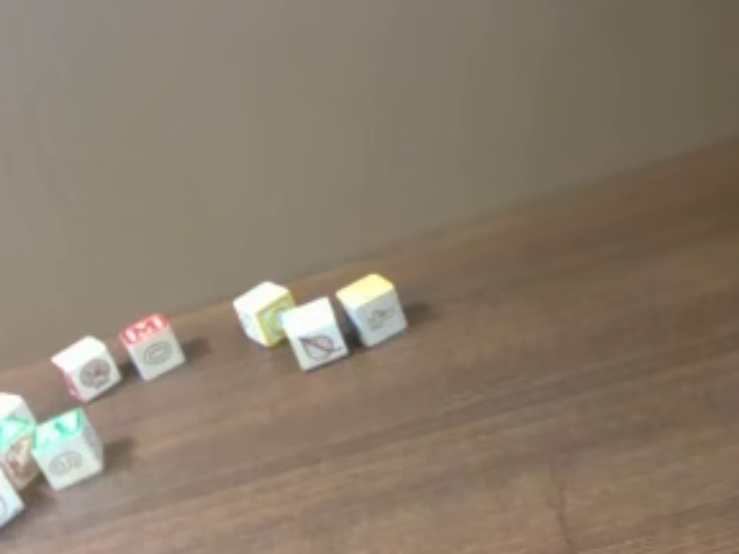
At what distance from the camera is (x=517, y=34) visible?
58.6 cm

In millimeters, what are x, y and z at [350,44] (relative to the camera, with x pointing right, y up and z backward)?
(-13, 163, -581)

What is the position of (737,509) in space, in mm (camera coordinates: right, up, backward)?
(146, -92, -325)

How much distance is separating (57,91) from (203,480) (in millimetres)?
299

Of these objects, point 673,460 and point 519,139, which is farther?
point 519,139

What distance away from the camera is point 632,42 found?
1.950 ft

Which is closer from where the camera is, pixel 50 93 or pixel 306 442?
pixel 306 442

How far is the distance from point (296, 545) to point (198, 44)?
350 mm

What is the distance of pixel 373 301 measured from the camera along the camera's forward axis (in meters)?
0.516

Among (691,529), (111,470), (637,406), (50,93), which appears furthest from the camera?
(50,93)

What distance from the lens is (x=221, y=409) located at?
1.681 feet

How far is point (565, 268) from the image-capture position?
0.535m

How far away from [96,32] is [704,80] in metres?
0.438

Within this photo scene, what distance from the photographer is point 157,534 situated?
0.425 meters

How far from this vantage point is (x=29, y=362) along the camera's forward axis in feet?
2.161

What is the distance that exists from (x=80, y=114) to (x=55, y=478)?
253 mm

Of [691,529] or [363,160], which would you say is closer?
[691,529]

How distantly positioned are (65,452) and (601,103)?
43.5 cm

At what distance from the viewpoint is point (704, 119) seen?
0.624 m

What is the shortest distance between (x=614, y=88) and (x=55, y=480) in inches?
18.11

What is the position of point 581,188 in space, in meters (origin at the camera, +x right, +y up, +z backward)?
(0.164, 0.068, -0.637)

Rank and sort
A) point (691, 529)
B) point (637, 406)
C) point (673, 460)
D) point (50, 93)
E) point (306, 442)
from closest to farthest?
point (691, 529) → point (673, 460) → point (637, 406) → point (306, 442) → point (50, 93)

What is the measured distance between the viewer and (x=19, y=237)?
0.622m
